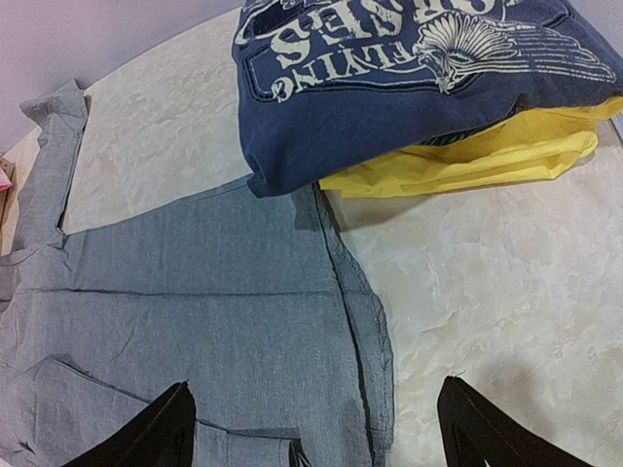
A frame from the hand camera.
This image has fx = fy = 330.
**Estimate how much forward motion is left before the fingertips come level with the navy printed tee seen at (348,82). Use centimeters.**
Still 12.7 centimeters.

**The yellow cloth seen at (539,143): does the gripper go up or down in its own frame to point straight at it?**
In the gripper's own frame, the vertical direction toward the yellow cloth seen at (539,143) is up.

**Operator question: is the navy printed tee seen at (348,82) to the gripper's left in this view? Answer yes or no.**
No.

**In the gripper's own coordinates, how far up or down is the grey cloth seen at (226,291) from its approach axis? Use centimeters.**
The gripper's vertical error to the grey cloth seen at (226,291), expressed in its own frame, is 6.1 centimeters down.

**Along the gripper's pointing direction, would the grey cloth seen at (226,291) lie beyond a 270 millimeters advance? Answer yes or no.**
No.

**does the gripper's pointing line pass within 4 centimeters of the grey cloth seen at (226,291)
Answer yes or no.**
No.

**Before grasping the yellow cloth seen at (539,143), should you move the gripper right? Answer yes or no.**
Yes.

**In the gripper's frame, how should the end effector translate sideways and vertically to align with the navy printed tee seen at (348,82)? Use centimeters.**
Go 1.9 centimeters to the right and 9.1 centimeters up.

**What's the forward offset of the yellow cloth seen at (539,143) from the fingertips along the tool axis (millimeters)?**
The yellow cloth seen at (539,143): 142 millimeters.

